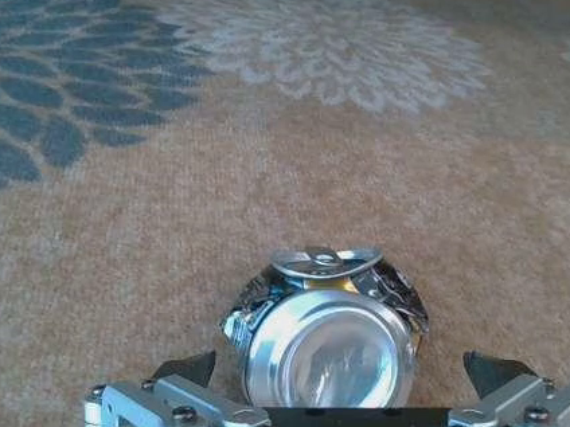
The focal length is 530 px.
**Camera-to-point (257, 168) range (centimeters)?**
around 35.5 centimetres

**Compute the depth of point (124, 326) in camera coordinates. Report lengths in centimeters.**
around 24.2 centimetres

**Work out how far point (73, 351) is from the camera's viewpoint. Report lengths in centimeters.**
around 22.9 centimetres

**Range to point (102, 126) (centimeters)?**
around 36.9 centimetres

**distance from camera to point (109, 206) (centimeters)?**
around 30.6 centimetres

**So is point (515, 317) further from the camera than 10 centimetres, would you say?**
yes

